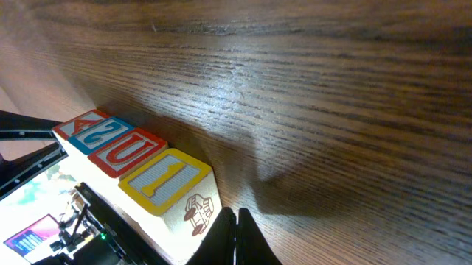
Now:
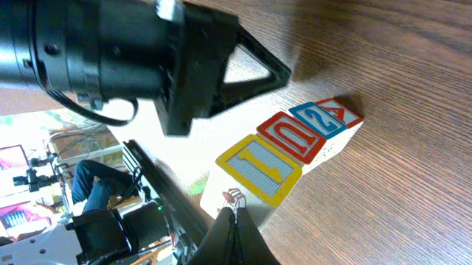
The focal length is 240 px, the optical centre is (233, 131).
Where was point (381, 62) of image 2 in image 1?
[69, 56]
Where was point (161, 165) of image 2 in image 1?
[101, 197]
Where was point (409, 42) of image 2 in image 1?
[62, 31]
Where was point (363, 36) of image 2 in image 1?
[52, 38]
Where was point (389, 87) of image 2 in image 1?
[85, 76]
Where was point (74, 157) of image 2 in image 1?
hidden
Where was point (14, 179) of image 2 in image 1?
[51, 246]
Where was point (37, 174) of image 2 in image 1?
[69, 234]
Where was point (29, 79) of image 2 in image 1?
out of view
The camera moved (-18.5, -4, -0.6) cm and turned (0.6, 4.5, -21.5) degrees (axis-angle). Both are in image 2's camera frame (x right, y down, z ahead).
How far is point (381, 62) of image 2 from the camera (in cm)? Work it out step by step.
In image 1: (69, 56)
Lens distortion: small
Corrected for the turn = (69, 56) rotated by (-0.6, -4.5, 21.5) degrees = (82, -6)
Shift in x = 82 − 381 = -299 px
Pixels from centre = 82 − 233 = -151 px
Depth = (focal length × move right − pixels from centre × move ahead) ÷ shift = (240 × (-18.5) − (-151) × (-0.6)) ÷ (-299) = (-4440 − 90.6) ÷ (-299) = -4530.6 ÷ (-299) = 15.2 cm
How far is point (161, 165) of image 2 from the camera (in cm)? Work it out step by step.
In image 1: (101, 197)
Lens distortion: small
Corrected for the turn = (101, 197) rotated by (-0.6, -4.5, 21.5) degrees = (59, 144)
Shift in x = 59 − 161 = -102 px
Pixels from centre = 59 − 233 = -174 px
Depth = (focal length × move right − pixels from centre × move ahead) ÷ shift = (240 × (-18.5) − (-174) × (-0.6)) ÷ (-102) = (-4440 − 104.4) ÷ (-102) = -4544.4 ÷ (-102) = 44.6 cm
